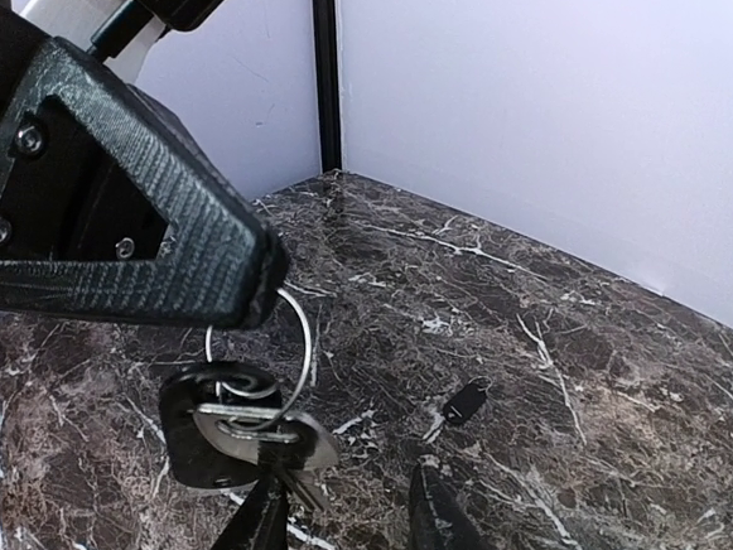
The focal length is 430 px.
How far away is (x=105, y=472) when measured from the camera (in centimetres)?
27.9

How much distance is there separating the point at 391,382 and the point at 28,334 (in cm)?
43.1

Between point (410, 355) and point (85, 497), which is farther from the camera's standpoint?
point (410, 355)

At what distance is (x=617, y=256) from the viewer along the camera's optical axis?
527mm

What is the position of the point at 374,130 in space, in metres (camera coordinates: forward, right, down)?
(0.748, 0.015, -0.259)

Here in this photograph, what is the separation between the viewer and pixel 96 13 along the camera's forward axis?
0.10 m

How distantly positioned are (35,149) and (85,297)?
1.51 inches

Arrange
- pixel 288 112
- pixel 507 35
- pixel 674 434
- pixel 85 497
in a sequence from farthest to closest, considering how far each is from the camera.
pixel 288 112, pixel 507 35, pixel 674 434, pixel 85 497

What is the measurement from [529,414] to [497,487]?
7.8 cm

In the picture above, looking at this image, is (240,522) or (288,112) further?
(288,112)

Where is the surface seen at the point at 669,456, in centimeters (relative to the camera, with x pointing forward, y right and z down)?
(28.6, 26.1, 15.4)

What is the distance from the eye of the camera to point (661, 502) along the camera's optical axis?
0.25 metres

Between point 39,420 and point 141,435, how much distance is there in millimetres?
118

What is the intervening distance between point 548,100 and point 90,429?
642 millimetres

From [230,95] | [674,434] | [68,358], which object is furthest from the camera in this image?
[230,95]

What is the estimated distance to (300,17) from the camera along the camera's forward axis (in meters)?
0.67

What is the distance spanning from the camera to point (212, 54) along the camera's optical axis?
1.912 feet

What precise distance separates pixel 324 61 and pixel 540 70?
15.82 inches

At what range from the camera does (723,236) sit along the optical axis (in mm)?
407

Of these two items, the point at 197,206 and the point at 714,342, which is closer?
the point at 197,206

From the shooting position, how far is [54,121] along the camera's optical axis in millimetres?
73

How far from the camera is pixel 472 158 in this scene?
2.076ft

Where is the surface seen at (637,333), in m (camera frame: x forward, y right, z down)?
(0.414, 0.302, 0.065)
